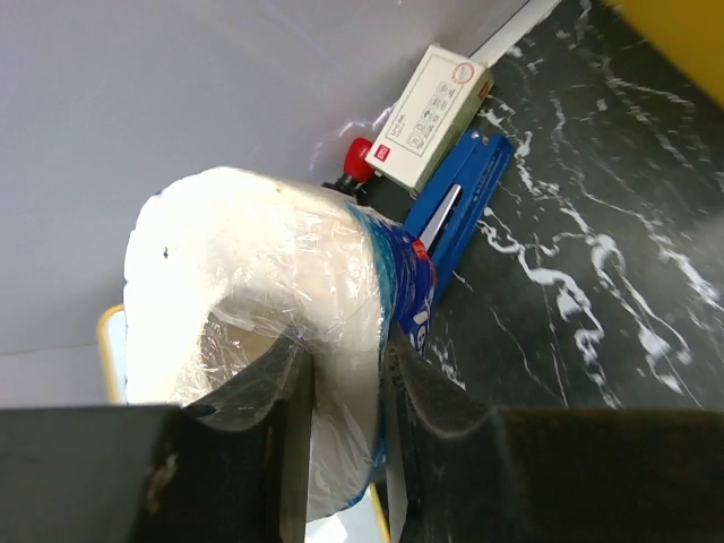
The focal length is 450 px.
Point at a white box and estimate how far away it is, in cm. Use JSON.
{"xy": [446, 91], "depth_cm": 36.0}
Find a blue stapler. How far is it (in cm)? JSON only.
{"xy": [444, 215], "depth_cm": 36.6}
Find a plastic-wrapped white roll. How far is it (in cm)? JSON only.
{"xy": [250, 249], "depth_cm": 13.2}
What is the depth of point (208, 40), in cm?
27.4
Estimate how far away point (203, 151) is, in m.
0.347
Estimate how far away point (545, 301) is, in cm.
35.1
